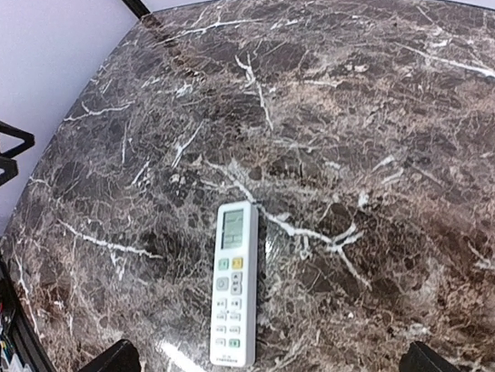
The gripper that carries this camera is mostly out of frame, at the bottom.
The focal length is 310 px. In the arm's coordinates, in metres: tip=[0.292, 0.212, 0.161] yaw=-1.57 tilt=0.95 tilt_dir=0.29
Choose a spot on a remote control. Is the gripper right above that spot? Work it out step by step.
Remote control: pixel (233, 322)
Going straight down, the gripper lands at: (344, 349)
Offset right in the picture ≈ -0.087 m
Offset up in the picture ≈ 0.026 m
Picture right, in the arm's axes = (cos(yaw), sin(yaw)) = (cos(-1.57), sin(-1.57)) = (0.001, -1.000)
Picture up, in the arm's axes = (-sin(yaw), cos(yaw)) = (1.000, 0.001)
Move = offset right × picture right + offset up × picture up = -0.087 × (0.001, -1.000) + 0.026 × (1.000, 0.001) = (0.026, 0.087) m
New position = tip + move = (0.292, 0.212) + (0.026, 0.087) = (0.318, 0.299) m
Distance to move = √(0.026² + 0.087²) = 0.091 m
Lined up (within 0.02 m)? 0.091 ≥ 0.02, so no
